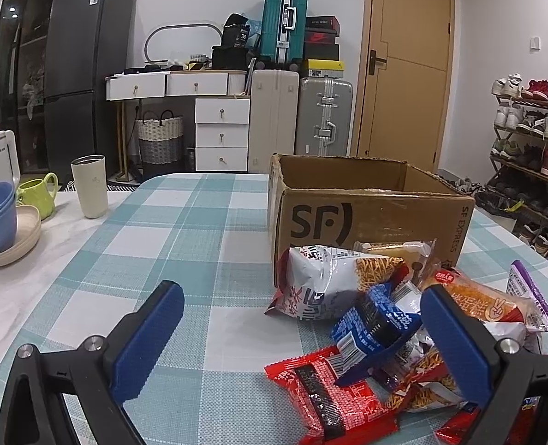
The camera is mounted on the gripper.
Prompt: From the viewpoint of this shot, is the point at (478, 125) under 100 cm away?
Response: No.

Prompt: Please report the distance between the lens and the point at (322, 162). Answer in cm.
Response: Around 44.7 cm.

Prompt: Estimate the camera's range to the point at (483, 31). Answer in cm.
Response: Around 209.9 cm.

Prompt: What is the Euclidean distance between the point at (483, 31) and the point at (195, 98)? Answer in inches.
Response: Around 132.9 in.

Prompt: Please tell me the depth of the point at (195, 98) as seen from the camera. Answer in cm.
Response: Around 207.2 cm.

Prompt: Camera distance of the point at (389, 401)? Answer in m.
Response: Around 0.182 m.

